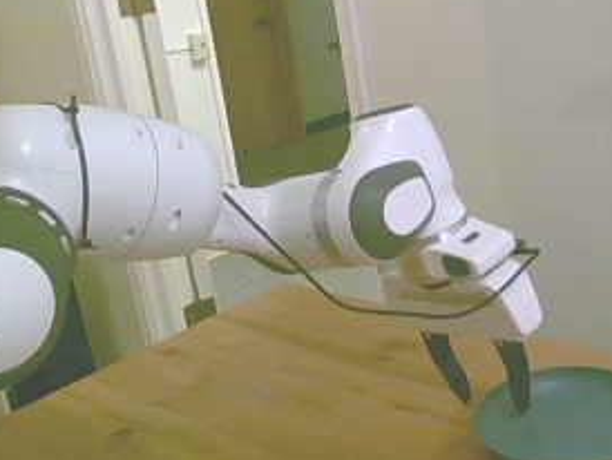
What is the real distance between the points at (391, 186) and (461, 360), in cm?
28.9
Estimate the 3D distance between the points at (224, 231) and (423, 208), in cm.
18.2
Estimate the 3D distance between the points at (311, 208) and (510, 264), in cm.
20.5
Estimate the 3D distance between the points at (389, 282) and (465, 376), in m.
0.139
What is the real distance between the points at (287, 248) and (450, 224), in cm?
16.2
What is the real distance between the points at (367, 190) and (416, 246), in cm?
11.6
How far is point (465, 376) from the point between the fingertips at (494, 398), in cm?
4.5
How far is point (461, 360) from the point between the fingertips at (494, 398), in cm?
5.6
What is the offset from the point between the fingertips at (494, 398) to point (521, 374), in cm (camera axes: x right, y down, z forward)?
2.3, -3.8, -5.0
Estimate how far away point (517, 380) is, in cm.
91.2
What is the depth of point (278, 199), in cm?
84.5
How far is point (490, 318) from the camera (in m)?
0.880
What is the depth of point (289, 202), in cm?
83.3
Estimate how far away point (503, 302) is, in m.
0.847
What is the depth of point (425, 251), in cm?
87.3
